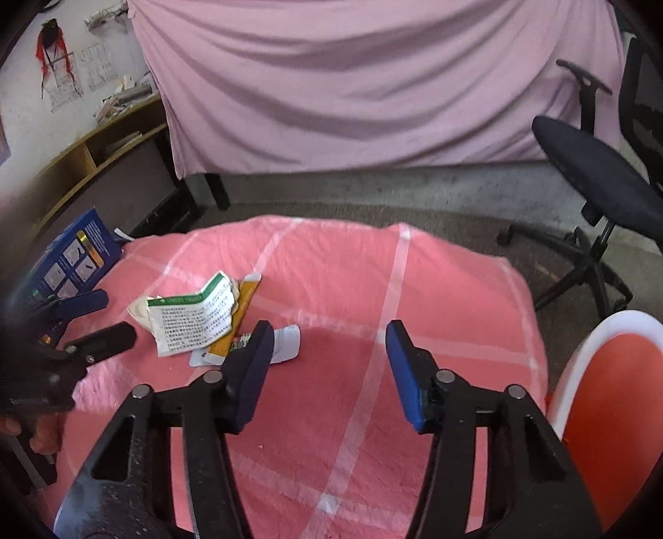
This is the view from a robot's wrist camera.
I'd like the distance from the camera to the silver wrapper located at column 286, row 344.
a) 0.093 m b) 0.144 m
b
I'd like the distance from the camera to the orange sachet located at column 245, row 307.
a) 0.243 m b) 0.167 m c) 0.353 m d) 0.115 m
b
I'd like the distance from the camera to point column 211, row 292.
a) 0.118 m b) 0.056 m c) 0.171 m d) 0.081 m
c
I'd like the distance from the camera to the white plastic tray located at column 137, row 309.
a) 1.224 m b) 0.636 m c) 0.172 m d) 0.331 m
c
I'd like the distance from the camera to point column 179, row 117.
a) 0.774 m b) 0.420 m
a
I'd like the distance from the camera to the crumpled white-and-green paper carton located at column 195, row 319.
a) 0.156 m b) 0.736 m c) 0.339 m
a
